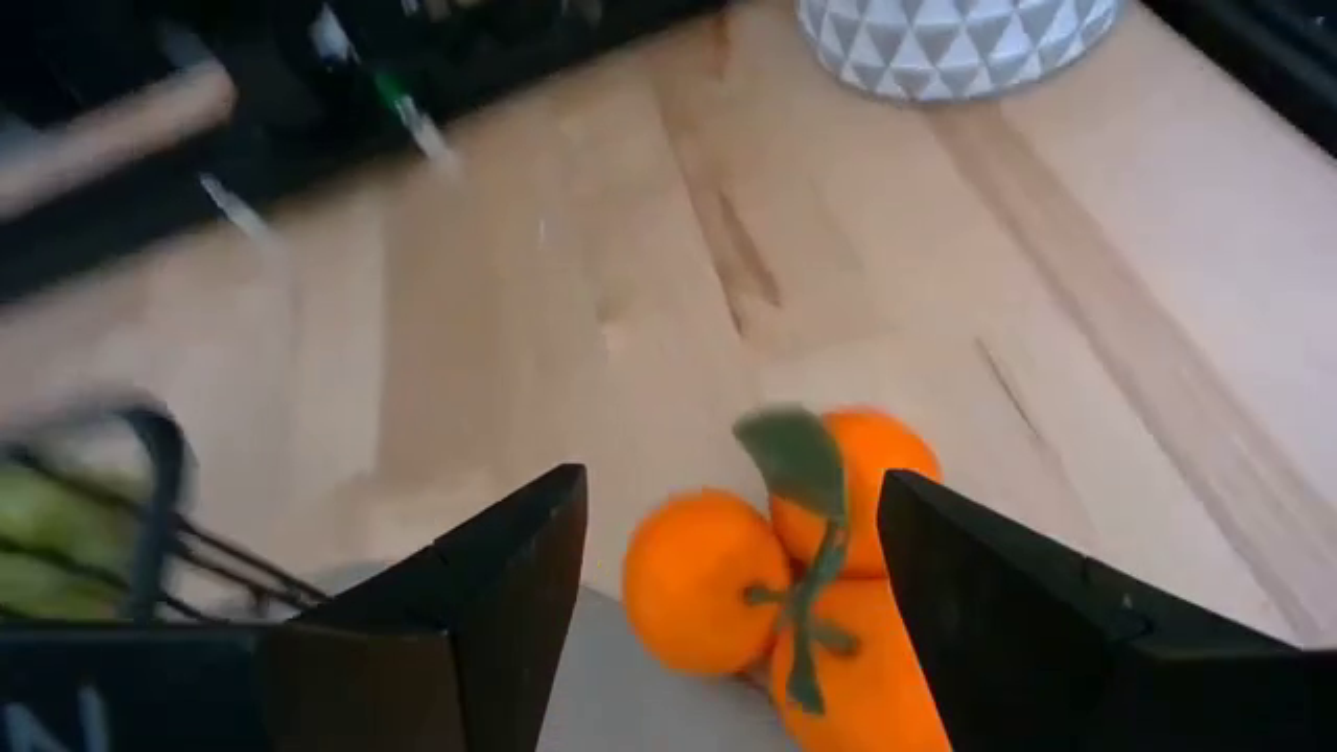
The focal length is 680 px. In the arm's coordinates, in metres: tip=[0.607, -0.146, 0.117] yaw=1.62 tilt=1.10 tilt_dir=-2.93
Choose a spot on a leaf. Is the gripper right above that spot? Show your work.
Leaf: at (782, 435)
Going straight down, the gripper lands at: (803, 634)
Offset right in the image ≈ 0.003 m
Offset up in the image ≈ 0.045 m
Image right, in the arm's axes = (cos(yaw), sin(yaw)) = (cos(1.62), sin(1.62)) = (-0.049, 0.999)
Image up, in the arm's axes = (-sin(yaw), cos(yaw)) = (-0.999, -0.049)
Move = offset right × image right + offset up × image up = 0.003 × (-0.049, 0.999) + 0.045 × (-0.999, -0.049) = (-0.045, 0.001) m
New position = tip + move = (0.607, -0.146) + (-0.045, 0.001) = (0.562, -0.145) m
Length of the move = √((-0.045)² + 0.001²) = 0.045 m
Lined up (within 0.02 m)? 0.045 ≥ 0.02, so no
